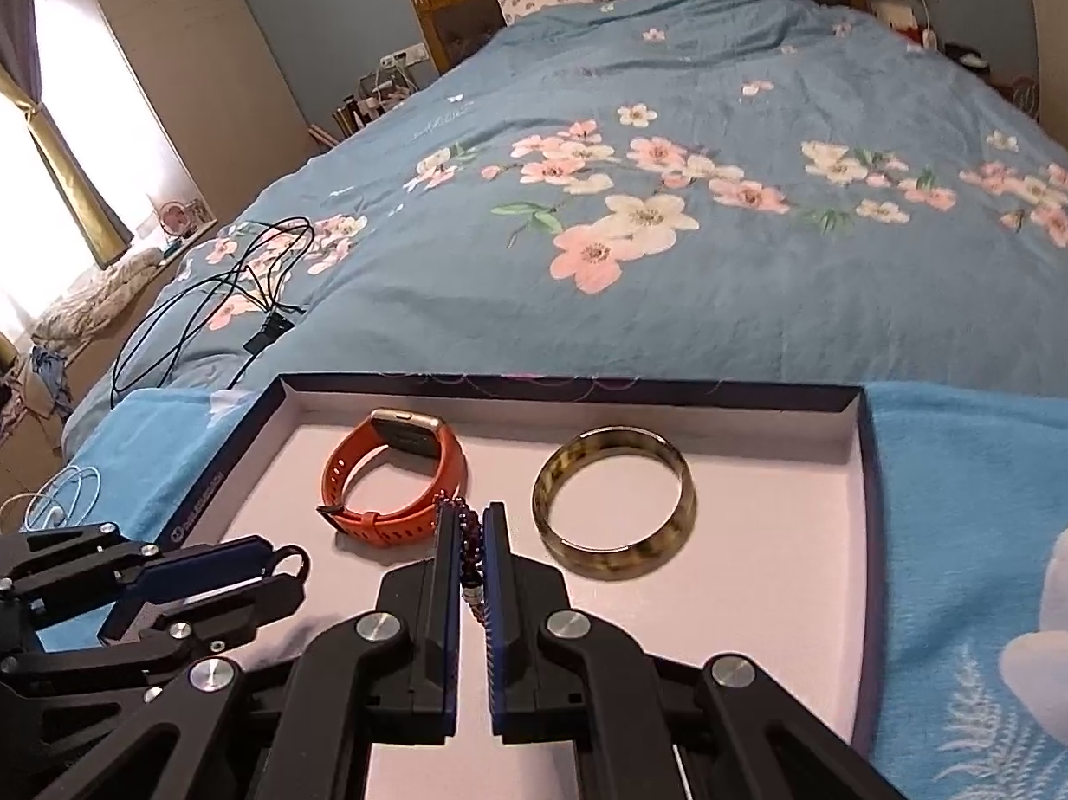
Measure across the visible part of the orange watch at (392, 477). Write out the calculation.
True size ≈ 6.3 cm
Opposite edges: (350, 535), (436, 418)
Size in the image = √((436 - 350)² + (535 - 418)²) = 145 px
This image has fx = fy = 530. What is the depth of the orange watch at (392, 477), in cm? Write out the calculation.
Distance = focal length × true size / size in the image = 530 × 6.3 / 145 = 23.0 cm
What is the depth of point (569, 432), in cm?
22.6
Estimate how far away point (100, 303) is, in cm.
177.5
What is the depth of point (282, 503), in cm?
26.7
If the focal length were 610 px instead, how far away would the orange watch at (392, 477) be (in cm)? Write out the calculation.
Distance = focal length × true size / size in the image = 610 × 6.3 / 145 = 26.5 cm
